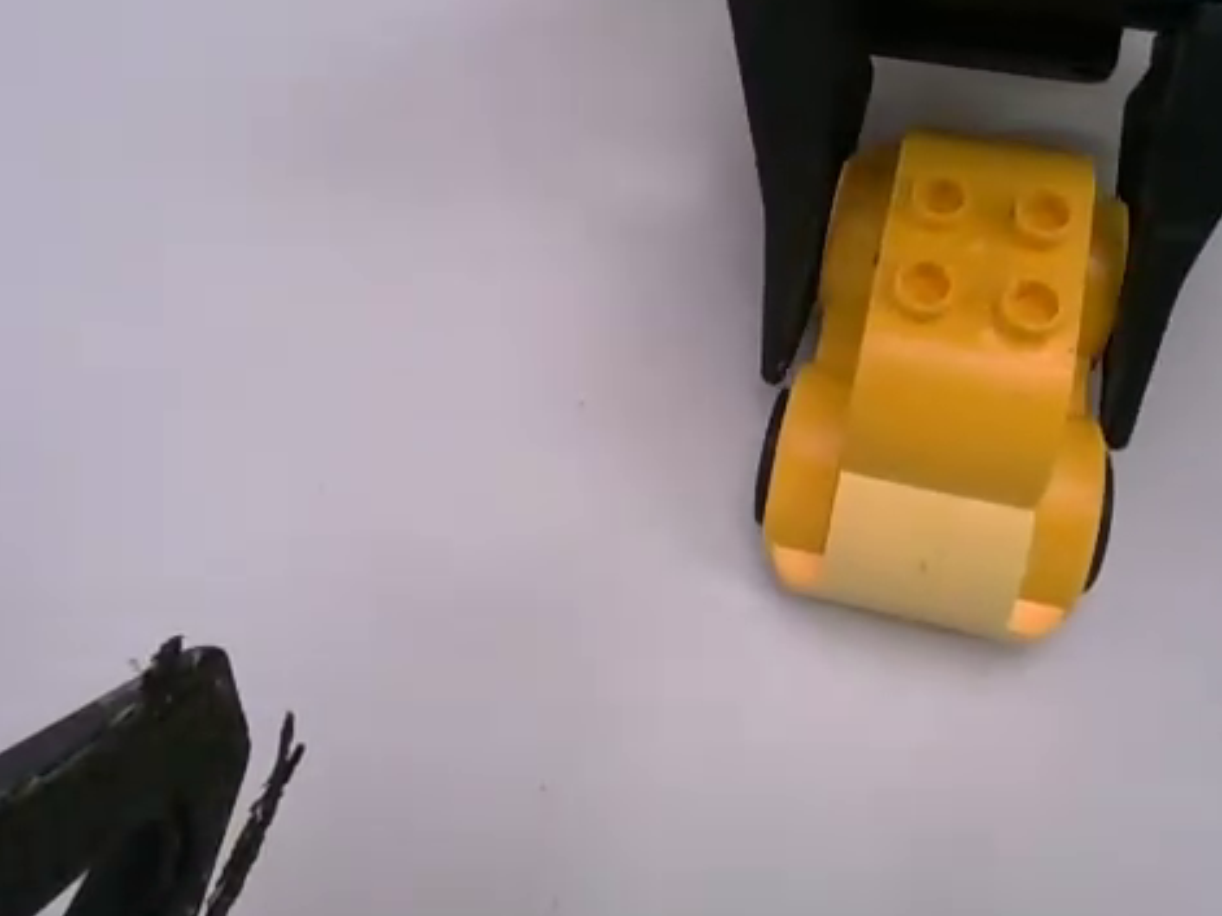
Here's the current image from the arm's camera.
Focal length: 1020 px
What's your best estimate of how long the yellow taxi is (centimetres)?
It measures roughly 8.5 centimeters.
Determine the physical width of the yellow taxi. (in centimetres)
roughly 5.0 centimeters
